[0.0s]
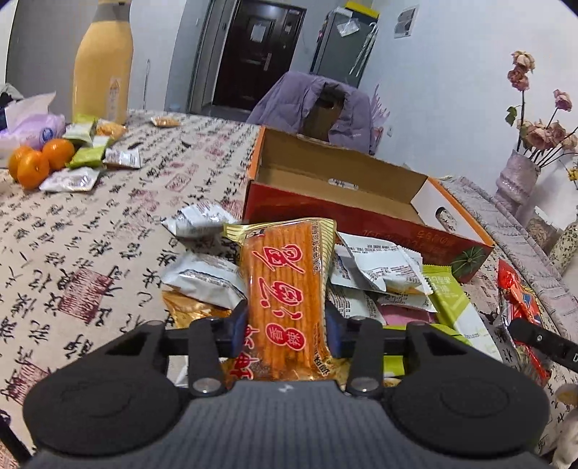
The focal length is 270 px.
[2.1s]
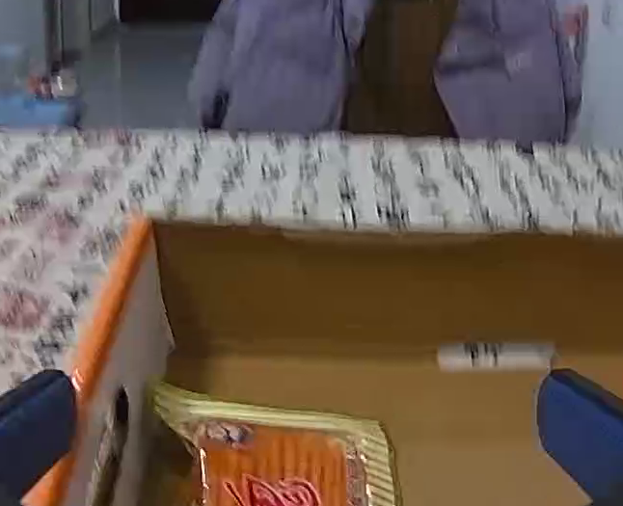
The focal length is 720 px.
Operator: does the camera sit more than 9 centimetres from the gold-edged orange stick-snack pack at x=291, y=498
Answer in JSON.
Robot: {"answer": true}
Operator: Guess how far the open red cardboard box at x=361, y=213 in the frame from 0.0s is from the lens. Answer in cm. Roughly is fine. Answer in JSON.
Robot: {"answer_cm": 25}
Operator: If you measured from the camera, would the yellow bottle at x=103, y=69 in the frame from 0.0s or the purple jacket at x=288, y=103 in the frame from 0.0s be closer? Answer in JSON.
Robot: {"answer": "yellow bottle"}
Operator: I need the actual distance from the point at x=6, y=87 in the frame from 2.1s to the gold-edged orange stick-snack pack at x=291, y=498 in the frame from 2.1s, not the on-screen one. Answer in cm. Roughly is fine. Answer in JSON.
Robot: {"answer_cm": 288}
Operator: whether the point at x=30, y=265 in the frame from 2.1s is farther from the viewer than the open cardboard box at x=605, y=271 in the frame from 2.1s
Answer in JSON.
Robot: {"answer": true}
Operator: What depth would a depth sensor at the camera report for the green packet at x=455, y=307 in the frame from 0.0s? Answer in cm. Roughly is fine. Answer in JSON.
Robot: {"answer_cm": 21}
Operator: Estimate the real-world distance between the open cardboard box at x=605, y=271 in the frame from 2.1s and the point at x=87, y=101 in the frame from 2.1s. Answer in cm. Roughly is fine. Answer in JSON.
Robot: {"answer_cm": 304}
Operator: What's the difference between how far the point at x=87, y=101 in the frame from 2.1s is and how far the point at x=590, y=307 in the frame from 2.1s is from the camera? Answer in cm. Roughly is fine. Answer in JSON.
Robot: {"answer_cm": 273}
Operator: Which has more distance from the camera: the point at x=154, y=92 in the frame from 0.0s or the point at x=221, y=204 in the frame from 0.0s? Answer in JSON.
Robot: {"answer": "point at x=154, y=92 in the frame from 0.0s"}
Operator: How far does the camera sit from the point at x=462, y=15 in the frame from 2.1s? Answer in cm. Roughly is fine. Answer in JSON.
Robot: {"answer_cm": 106}
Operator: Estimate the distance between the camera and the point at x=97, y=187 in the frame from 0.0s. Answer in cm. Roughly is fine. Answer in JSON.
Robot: {"answer_cm": 28}
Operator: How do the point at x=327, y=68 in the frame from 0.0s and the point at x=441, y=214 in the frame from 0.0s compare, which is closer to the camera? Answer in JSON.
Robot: {"answer": "point at x=441, y=214 in the frame from 0.0s"}
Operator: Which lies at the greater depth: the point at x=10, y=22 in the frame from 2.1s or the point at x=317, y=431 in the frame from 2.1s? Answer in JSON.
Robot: {"answer": "point at x=10, y=22 in the frame from 2.1s"}
